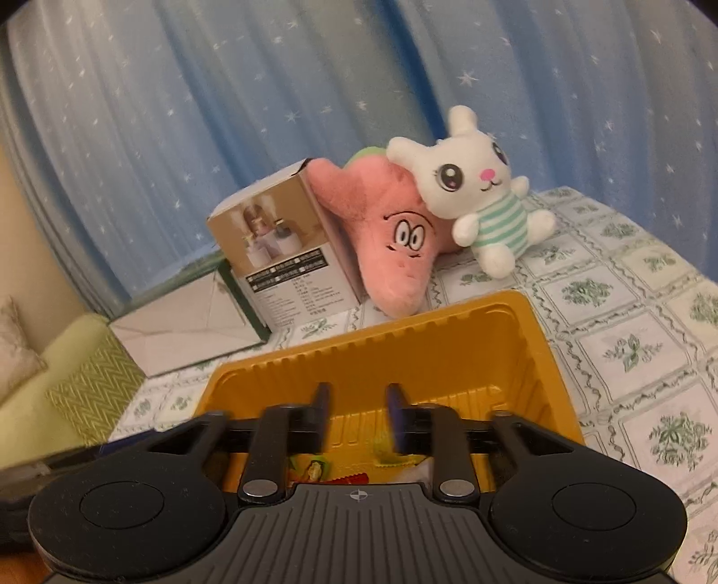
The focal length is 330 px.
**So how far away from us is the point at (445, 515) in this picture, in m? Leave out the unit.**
0.049

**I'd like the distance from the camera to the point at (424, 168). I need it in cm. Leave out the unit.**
32.6

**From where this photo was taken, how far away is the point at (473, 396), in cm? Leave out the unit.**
24.1

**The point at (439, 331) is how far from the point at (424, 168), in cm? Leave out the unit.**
19.1

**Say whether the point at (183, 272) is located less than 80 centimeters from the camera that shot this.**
yes

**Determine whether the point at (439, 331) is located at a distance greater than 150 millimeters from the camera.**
yes

